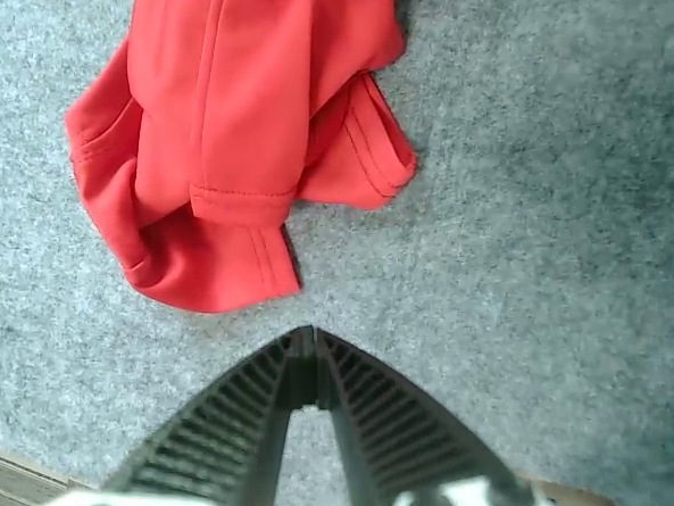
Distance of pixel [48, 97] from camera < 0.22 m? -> nope
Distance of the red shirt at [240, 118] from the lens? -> roughly 0.212 m
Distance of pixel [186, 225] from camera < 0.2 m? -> nope
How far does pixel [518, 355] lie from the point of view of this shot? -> roughly 0.247 m
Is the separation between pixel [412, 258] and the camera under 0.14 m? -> nope
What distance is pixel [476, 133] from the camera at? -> roughly 0.246 m
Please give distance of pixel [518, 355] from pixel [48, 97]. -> roughly 0.290 m
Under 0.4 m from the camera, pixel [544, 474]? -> yep
